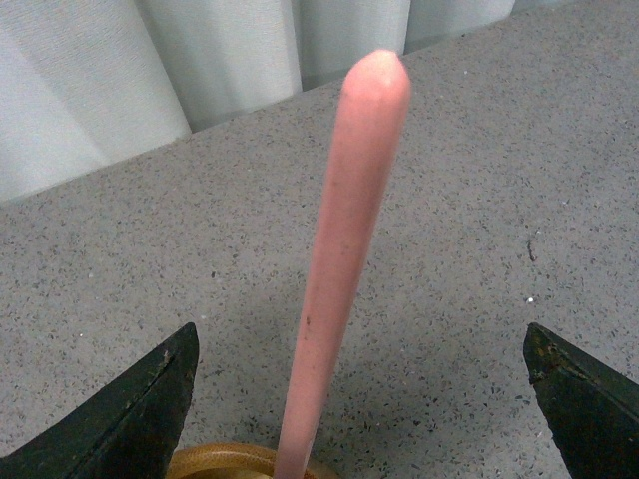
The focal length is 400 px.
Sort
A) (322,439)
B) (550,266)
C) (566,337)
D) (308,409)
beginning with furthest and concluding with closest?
(550,266) → (566,337) → (322,439) → (308,409)

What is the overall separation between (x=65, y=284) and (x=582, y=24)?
0.51 meters

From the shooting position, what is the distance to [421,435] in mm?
214

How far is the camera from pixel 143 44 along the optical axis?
0.901 feet

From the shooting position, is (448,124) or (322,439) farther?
(448,124)

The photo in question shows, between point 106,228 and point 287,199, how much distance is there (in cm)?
13.4

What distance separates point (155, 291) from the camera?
26.3 centimetres

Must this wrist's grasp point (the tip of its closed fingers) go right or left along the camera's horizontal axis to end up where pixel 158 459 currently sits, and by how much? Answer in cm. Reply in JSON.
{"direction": "left", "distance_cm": 4.1}

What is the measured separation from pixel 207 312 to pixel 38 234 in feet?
0.49

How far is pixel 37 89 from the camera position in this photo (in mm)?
252

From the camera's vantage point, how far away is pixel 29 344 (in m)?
0.25

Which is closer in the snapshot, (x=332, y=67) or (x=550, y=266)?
(x=550, y=266)

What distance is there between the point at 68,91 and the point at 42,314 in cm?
14.8

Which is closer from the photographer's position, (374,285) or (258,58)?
(374,285)

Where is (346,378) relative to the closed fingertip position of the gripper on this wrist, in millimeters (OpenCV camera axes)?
(8, 56, 130)

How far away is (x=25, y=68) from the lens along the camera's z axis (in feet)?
0.79

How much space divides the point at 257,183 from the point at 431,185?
132mm

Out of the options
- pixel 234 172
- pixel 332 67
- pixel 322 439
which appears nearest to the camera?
pixel 322 439

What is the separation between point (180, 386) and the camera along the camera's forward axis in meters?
0.09

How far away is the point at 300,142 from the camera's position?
322 millimetres

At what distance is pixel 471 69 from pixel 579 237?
7.18 inches

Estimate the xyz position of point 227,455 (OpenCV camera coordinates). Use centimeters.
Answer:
(-2.4, 5.5, 10.2)

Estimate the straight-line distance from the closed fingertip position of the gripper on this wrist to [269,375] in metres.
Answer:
0.15

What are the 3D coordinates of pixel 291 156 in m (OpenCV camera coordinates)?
(-0.023, -0.070, 0.316)

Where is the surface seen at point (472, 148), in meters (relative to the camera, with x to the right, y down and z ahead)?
(0.121, -0.076, 0.312)

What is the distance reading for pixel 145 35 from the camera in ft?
0.90

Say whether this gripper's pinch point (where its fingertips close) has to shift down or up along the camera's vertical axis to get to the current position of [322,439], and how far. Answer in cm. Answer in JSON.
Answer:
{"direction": "down", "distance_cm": 8.4}
